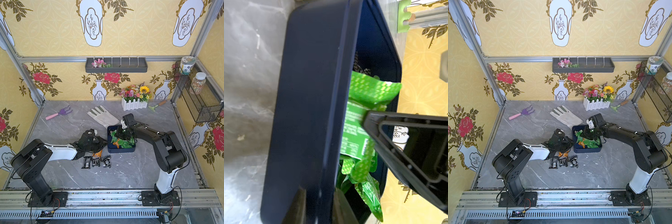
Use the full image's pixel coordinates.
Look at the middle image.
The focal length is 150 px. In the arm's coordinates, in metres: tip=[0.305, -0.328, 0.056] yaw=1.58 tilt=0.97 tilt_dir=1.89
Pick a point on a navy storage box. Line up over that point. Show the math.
Navy storage box: pixel (309, 98)
Where the gripper would land: (316, 198)
Error right in the image ~ 0.013 m, after correcting for the viewing angle (in raw pixels, the point is left of the landing spot)
Error up in the image ~ 0.057 m
Image right, in the arm's axes = (cos(yaw), sin(yaw)) = (cos(1.58), sin(1.58)) = (-0.009, 1.000)
Image up, in the arm's axes = (-sin(yaw), cos(yaw)) = (-1.000, -0.009)
Move = error right * image right + error up * image up = 0.013 * (-0.009, 1.000) + 0.057 * (-1.000, -0.009) = (-0.057, 0.012) m
New position = tip + move = (0.305, -0.328) + (-0.057, 0.012) = (0.248, -0.316) m
Length of the move = sqrt((-0.057)**2 + 0.012**2) = 0.058 m
Lined up before moving (within 0.02 m)? 0.058 >= 0.02, so no
